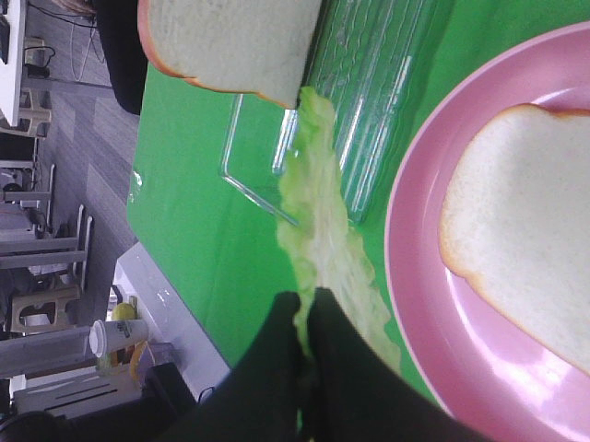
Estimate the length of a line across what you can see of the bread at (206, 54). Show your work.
Physical size ≈ 12.1 cm
Endpoints: (146, 54), (306, 54)
Apparent size = 306 - 146 = 160 px
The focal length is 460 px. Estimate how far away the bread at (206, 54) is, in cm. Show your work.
Distance = focal length × physical size / apparent size = 460 × 12.1 / 160 = 34.8 cm
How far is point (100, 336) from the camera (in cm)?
111.8
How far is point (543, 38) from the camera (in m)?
0.210
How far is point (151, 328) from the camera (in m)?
1.170
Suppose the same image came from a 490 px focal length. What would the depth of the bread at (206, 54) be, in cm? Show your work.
Distance = focal length × physical size / apparent size = 490 × 12.1 / 160 = 37.1 cm
